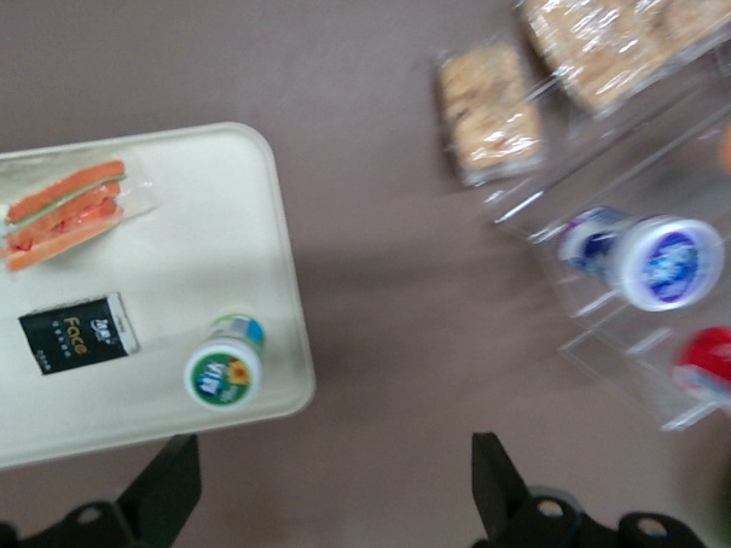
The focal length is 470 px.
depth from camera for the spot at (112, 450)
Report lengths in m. ~0.440 m
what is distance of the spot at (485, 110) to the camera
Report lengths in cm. ~36.0 cm
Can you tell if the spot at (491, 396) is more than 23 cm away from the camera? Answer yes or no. yes
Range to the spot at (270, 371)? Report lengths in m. ~0.437 m
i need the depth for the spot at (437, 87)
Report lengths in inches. ~15.6 in
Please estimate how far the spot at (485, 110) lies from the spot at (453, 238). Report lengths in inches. ~4.6 in
